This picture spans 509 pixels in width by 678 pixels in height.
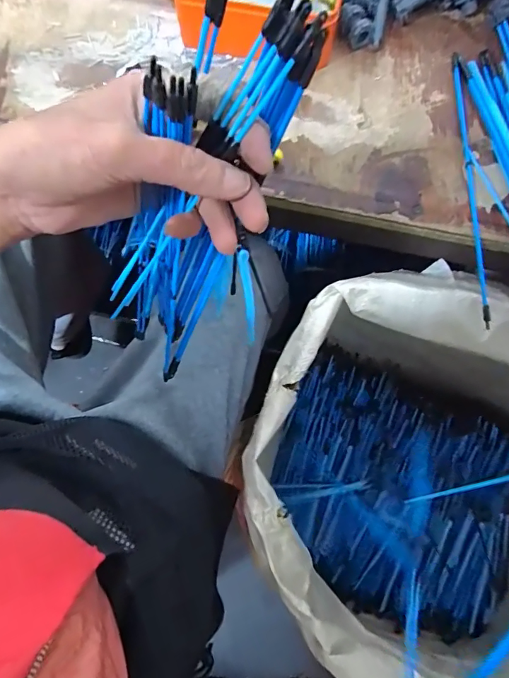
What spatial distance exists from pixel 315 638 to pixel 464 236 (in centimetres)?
35.1

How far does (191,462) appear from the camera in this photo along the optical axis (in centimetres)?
42.3

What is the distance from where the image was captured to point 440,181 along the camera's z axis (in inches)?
14.69

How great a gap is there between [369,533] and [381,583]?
64 mm

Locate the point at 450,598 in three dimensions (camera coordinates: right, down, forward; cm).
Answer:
(25.4, 33.7, 55.3)

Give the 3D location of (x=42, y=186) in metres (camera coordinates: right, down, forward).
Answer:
(-0.099, -0.071, 0.199)

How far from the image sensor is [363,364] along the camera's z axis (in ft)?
2.18

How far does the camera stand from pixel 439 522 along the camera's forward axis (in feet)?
1.85

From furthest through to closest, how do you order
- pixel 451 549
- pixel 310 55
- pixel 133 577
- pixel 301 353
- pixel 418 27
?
pixel 451 549
pixel 418 27
pixel 301 353
pixel 133 577
pixel 310 55

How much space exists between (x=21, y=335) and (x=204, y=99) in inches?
14.93

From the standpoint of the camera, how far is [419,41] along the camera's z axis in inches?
16.16

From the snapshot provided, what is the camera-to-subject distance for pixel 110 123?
19.4cm

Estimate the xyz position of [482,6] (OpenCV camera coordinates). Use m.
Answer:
(0.219, -0.320, 0.411)

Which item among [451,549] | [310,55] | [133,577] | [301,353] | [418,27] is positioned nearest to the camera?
[310,55]

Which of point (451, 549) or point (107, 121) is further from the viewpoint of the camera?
point (451, 549)

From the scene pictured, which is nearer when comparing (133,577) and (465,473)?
(133,577)

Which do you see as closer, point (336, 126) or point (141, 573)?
point (141, 573)

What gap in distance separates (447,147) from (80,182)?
1.073 feet

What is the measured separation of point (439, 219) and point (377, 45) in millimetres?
186

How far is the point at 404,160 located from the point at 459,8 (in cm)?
17.8

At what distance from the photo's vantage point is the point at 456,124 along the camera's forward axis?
385 mm

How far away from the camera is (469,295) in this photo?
37.6 cm

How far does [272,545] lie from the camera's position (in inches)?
13.49
